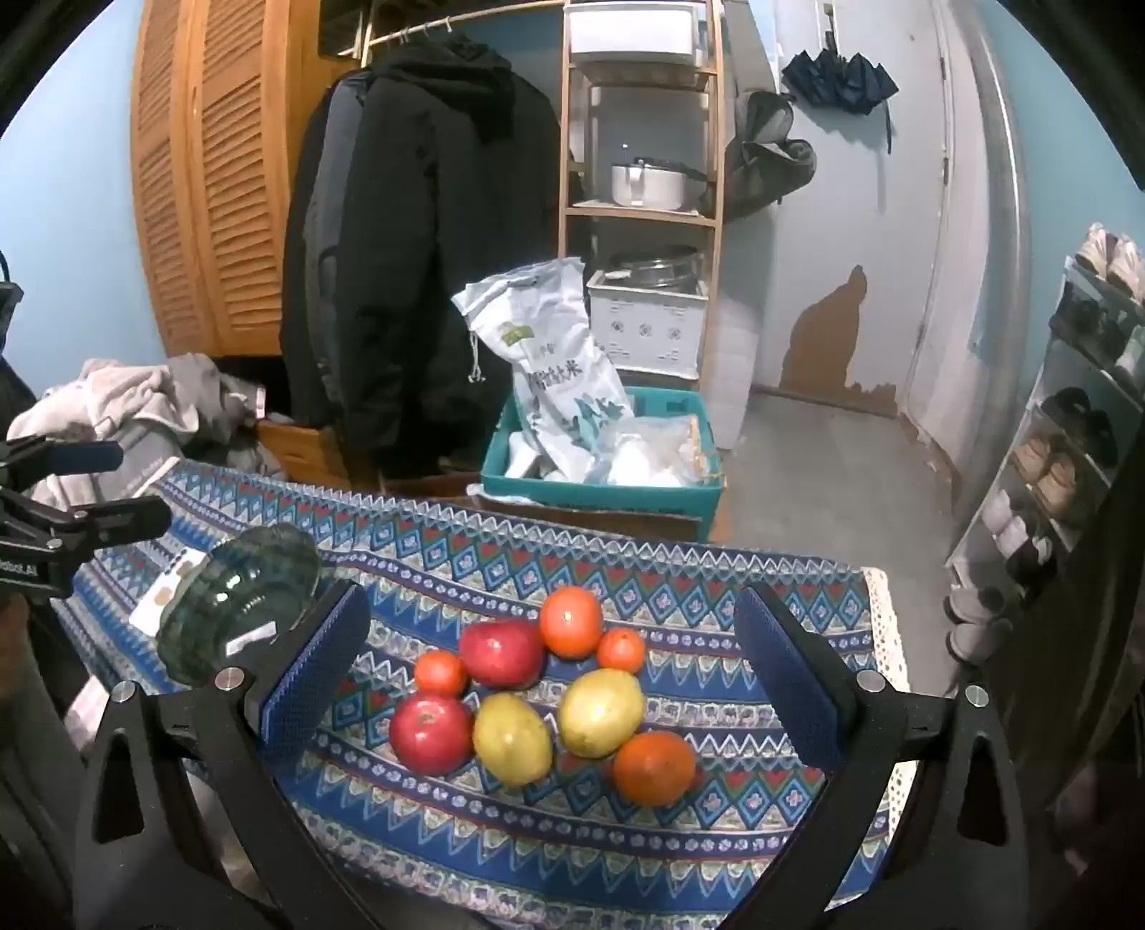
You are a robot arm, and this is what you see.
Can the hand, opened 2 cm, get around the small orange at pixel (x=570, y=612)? no
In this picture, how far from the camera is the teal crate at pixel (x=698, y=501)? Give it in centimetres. 60.2 cm
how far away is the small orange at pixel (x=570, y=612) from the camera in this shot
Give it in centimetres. 36.9 cm
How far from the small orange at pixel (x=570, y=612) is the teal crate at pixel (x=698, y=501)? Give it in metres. 0.309 m
